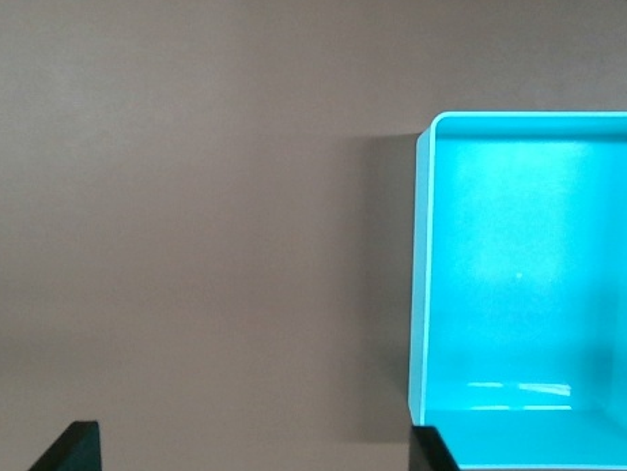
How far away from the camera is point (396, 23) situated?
1.753 ft

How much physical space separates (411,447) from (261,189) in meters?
0.428

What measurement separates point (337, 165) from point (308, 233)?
77 millimetres

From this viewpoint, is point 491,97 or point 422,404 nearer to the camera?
point 422,404

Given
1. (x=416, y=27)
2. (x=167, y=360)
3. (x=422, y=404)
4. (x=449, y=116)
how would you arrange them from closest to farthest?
(x=449, y=116), (x=422, y=404), (x=416, y=27), (x=167, y=360)

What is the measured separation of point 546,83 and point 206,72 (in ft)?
1.137

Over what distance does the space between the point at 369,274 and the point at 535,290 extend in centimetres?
17.7

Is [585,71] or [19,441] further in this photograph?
[19,441]

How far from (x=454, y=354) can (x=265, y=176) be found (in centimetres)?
27.9

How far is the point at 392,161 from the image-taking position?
55.0 centimetres

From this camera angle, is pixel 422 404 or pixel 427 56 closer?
pixel 422 404

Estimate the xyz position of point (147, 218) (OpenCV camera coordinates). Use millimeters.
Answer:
(-176, -18, 553)

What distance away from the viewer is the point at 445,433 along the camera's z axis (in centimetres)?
53.0

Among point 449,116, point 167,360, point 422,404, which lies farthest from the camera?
point 167,360

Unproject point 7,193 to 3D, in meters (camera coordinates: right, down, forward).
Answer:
(-0.327, -0.044, 0.548)

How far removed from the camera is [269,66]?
53.7 centimetres

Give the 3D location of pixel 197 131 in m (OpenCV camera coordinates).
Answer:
(-0.120, -0.108, 0.544)

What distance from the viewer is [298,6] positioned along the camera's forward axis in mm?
531

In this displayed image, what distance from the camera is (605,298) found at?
56.7 cm

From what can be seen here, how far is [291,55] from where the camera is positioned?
53.6 cm

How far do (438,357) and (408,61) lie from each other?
312 mm

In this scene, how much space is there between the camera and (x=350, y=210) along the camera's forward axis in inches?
21.87

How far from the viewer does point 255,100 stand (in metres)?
0.541
